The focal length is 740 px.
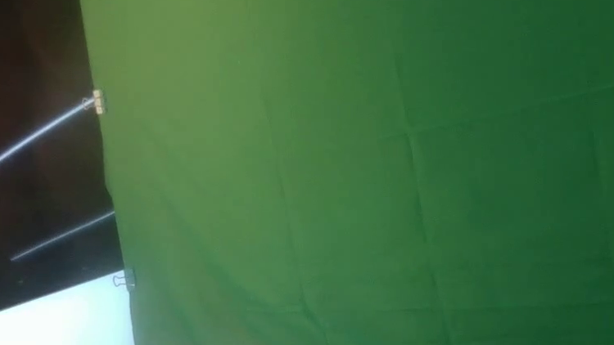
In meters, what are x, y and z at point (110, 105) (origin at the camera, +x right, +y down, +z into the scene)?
(-0.258, -0.087, 1.030)

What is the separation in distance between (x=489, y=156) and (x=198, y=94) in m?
0.375

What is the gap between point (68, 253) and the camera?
1.197 meters

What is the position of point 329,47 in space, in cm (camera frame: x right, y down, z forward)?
(2.5, -13.2, 80.4)

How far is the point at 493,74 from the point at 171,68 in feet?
1.365

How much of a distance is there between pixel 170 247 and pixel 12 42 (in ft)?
1.518

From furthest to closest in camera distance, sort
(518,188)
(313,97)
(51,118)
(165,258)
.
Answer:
(51,118) > (165,258) > (313,97) > (518,188)

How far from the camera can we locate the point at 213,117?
915 mm

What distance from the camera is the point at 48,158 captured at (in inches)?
47.35

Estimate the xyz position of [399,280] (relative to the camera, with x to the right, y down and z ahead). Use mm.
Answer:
(101, 119, 806)

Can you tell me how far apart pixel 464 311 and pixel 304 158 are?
24.9cm

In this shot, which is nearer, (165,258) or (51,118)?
(165,258)

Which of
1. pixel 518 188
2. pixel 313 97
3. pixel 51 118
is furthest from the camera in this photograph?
pixel 51 118

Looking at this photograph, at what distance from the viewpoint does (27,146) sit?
121.9cm

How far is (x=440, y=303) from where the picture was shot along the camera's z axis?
784 mm

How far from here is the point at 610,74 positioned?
2.141 feet

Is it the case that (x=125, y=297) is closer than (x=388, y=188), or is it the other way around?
(x=388, y=188)

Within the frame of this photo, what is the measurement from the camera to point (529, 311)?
73.0 centimetres

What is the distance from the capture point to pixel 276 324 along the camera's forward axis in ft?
3.003

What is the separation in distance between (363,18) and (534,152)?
0.739 ft

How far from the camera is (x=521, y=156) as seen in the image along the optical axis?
708 mm

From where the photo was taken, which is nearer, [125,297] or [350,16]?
[350,16]

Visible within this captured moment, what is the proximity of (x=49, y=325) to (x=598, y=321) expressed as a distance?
1622mm
